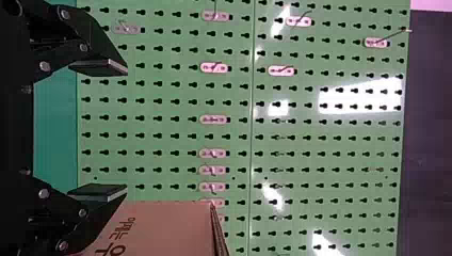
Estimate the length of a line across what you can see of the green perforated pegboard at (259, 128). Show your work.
Actual size ≈ 97.1 cm
Edges: (79, 128), (402, 128)
Size in the image = 402 − 79 = 323 px
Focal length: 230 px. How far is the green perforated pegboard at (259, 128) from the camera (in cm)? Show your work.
Distance = focal length × actual size ÷ size in the image = 230 × 97.1 ÷ 323 = 69.1 cm
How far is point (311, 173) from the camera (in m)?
0.709
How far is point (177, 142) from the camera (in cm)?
66.7
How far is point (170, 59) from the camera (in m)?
0.649
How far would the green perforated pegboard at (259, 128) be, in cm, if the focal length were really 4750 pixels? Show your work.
Distance = focal length × actual size ÷ size in the image = 4750 × 97.1 ÷ 323 = 1427.9 cm
